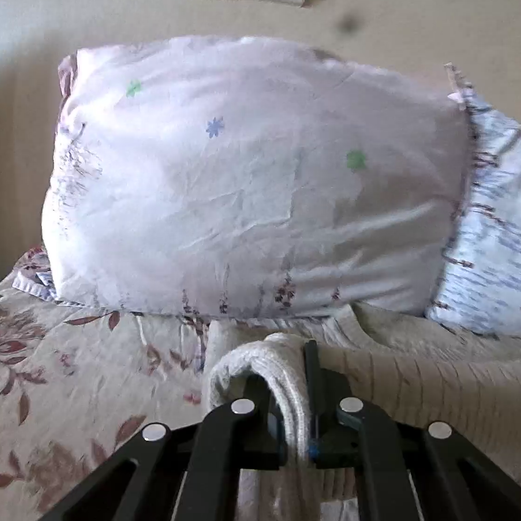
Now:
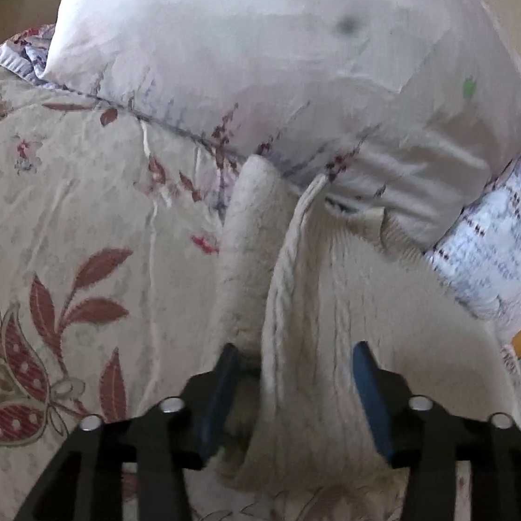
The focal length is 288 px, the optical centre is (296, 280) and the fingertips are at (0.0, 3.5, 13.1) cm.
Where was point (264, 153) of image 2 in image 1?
[226, 310]
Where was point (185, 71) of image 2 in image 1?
[141, 281]
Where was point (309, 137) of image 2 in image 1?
[246, 288]
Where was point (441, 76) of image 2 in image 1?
[320, 175]
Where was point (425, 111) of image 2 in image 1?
[324, 215]
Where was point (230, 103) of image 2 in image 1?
[179, 291]
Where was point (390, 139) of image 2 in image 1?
[310, 255]
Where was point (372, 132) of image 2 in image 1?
[292, 258]
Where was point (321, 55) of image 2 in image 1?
[214, 228]
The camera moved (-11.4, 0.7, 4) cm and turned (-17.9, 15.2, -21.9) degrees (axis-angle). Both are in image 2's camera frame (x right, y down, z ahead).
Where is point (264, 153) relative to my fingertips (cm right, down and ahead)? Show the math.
In image 1: (226, 310)
Lens distortion: small
Corrected for the turn = (226, 310) rotated by (17.9, -15.2, 21.9) degrees = (146, 170)
Parallax in x = 146 - 264 = -118 px
Pixels from centre = 146 - 296 = -150 px
Depth = (focal length * move right - pixels from centre * move ahead) / parallax = (288 * (-11.4) - (-150) * 4) / (-118) = (-3283.2 - (-600)) / (-118) = -2683.2 / (-118) = 22.7 cm
Right of the camera ~ -2.7 cm
Down from the camera ~ -10.8 cm
From the fingertips = (right, down, depth) - fingertips = (-2.7, -10.8, 22.7) - (0.0, 3.5, 13.1) = (-2.7, -14.3, 9.6) cm
If I closed now, would that point be between the fingertips? no
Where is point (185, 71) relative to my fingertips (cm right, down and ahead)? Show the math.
In image 1: (141, 281)
Lens distortion: noticeable, but triangulation still works here
Corrected for the turn = (141, 281) rotated by (17.9, -15.2, 21.9) degrees = (37, 82)
Parallax in x = 37 - 185 = -148 px
Pixels from centre = 37 - 296 = -259 px
Depth = (focal length * move right - pixels from centre * move ahead) / parallax = (288 * (-11.4) - (-259) * 4) / (-148) = (-3283.2 - (-1036)) / (-148) = -2247.2 / (-148) = 15.2 cm
Right of the camera ~ -7.8 cm
Down from the camera ~ -14.7 cm
From the fingertips = (right, down, depth) - fingertips = (-7.8, -14.7, 15.2) - (0.0, 3.5, 13.1) = (-7.8, -18.2, 2.1) cm
If I closed now, would that point be between the fingertips? no
